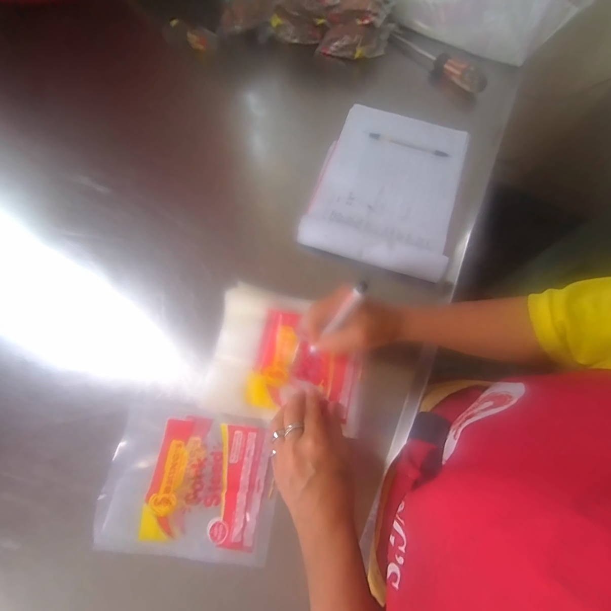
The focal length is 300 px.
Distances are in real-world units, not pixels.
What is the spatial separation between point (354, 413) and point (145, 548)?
266 millimetres

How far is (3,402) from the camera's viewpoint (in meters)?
0.38

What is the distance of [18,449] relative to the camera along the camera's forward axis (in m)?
0.36

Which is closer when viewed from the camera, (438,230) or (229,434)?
(229,434)

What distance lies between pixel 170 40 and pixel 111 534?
87.7 cm

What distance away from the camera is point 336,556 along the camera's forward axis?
0.822 ft

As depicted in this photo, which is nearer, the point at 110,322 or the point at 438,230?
the point at 438,230

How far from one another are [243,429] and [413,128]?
1.869ft

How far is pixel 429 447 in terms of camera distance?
0.965 feet

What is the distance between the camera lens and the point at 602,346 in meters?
0.26

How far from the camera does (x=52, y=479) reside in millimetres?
348

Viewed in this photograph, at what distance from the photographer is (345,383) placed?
36.1 centimetres

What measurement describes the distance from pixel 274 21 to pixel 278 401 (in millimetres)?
763

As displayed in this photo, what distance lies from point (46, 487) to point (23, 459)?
0.150 feet

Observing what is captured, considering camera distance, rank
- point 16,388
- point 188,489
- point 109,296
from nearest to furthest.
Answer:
point 188,489
point 16,388
point 109,296

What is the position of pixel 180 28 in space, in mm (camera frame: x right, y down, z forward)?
(-269, -596, 649)

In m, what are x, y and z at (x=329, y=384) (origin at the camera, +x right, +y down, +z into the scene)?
(0.028, 0.094, 0.361)

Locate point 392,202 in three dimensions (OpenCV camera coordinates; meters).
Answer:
(0.137, -0.162, 0.478)

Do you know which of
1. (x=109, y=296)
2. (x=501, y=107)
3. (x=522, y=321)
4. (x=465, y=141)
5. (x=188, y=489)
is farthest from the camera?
(x=109, y=296)

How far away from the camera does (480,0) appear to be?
0.58 metres

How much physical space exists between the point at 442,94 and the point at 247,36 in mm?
432

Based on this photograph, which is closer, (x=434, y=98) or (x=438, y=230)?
(x=438, y=230)

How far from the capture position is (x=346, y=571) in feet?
0.81
